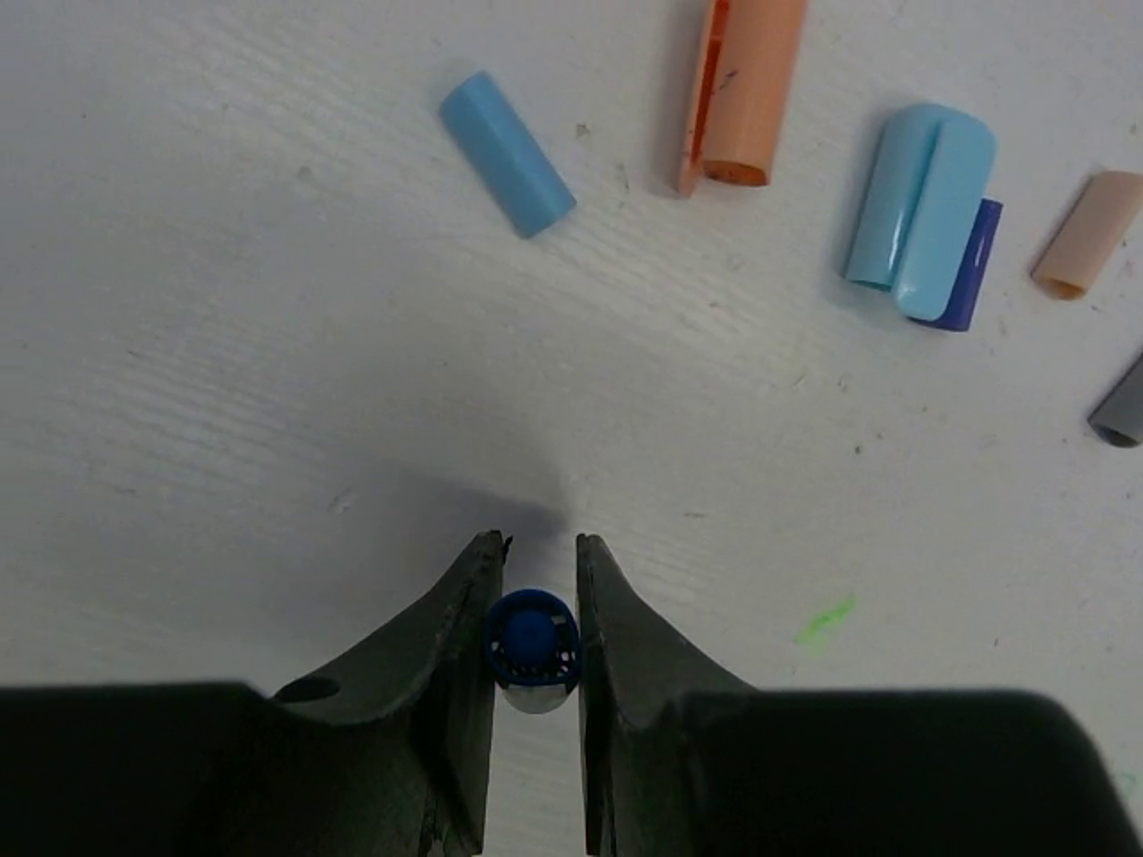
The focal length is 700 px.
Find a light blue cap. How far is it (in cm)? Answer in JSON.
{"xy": [477, 115], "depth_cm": 13.1}
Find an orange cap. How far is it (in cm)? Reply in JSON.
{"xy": [747, 52], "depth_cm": 12.7}
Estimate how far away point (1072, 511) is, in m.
0.197
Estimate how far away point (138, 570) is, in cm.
14.1
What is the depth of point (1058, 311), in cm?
18.0
